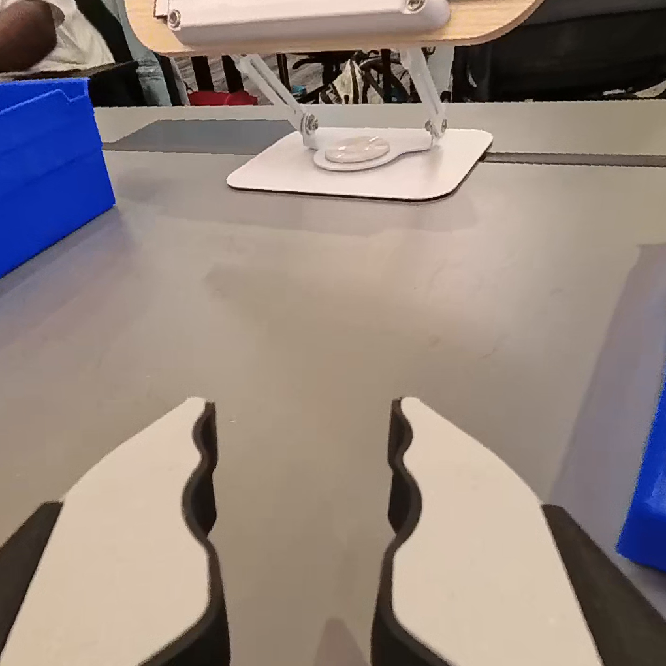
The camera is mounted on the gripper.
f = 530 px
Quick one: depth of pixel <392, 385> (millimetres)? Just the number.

276

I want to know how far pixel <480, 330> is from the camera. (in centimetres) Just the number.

30.9

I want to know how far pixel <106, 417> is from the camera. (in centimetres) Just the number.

27.7

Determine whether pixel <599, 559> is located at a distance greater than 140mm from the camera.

nope

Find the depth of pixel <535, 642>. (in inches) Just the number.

2.5

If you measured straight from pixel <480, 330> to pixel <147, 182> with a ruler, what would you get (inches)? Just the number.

16.9

